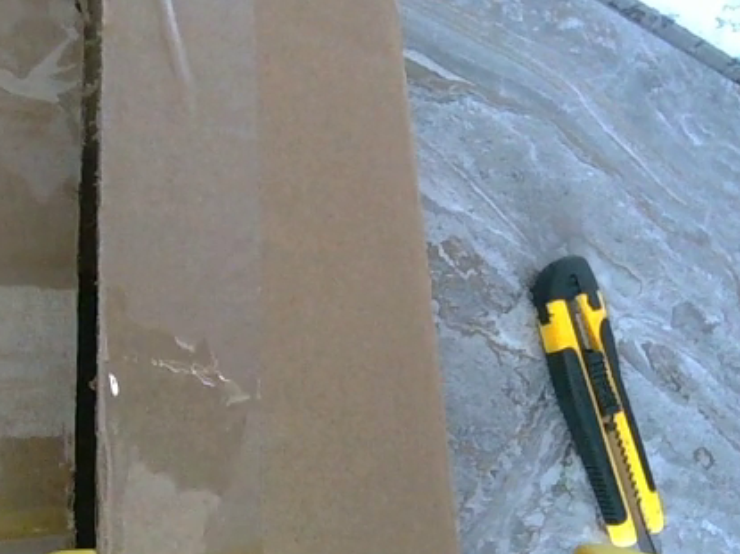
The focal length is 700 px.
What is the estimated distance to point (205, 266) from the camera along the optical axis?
0.401 ft

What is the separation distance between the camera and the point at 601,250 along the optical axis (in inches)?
15.54

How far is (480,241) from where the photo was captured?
36.1 cm

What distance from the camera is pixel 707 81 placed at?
0.482m

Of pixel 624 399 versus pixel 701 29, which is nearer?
pixel 624 399

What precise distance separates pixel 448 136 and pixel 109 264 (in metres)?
0.283

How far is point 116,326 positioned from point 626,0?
465mm

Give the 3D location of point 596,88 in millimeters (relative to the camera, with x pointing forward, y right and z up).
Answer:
(433, 136, 113)

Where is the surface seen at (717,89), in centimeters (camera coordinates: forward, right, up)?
(48.4, 23.2, 12.4)

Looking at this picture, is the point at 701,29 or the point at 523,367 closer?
the point at 523,367

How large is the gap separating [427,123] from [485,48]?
69mm

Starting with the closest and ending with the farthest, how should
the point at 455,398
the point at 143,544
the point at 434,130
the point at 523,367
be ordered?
1. the point at 143,544
2. the point at 455,398
3. the point at 523,367
4. the point at 434,130

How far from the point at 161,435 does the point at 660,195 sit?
1.275 ft

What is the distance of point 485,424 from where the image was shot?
0.330 metres

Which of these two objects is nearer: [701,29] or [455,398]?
[455,398]

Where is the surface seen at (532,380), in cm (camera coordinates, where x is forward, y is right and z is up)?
(34.9, 8.0, -5.2)

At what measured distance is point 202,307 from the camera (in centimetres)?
11.9

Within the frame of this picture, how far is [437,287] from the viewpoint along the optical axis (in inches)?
13.49

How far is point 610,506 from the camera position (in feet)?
1.094

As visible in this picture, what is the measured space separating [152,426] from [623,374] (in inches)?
12.51

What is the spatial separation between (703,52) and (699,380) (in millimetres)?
237

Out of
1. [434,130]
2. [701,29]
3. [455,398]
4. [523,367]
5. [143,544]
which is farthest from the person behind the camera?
[701,29]

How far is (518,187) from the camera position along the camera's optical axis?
0.383m
